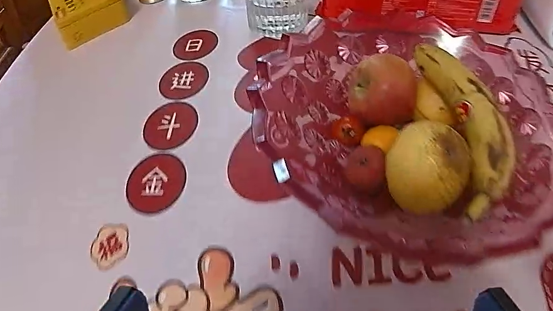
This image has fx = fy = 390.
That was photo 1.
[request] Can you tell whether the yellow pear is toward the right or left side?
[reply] right
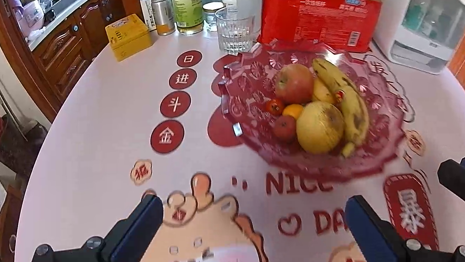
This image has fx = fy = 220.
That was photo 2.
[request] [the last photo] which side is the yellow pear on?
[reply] right
